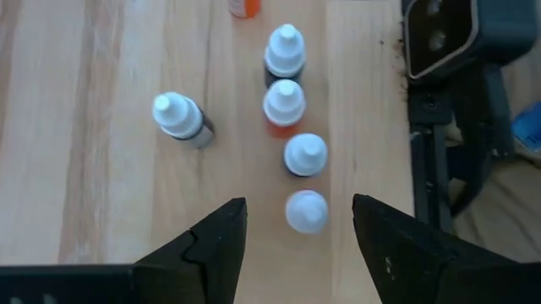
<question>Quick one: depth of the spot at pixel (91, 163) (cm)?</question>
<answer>14.4</answer>
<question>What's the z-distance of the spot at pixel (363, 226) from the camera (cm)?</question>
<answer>9.6</answer>
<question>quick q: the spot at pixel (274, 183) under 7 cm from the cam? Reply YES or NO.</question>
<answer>NO</answer>
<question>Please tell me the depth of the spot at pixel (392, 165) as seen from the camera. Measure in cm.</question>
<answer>14.7</answer>
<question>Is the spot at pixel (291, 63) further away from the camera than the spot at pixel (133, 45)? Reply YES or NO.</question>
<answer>NO</answer>
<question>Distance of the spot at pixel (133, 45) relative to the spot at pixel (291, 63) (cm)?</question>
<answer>9.7</answer>
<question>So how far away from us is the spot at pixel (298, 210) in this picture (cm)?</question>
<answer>10.2</answer>
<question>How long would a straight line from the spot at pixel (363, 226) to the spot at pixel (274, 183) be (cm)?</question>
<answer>5.9</answer>
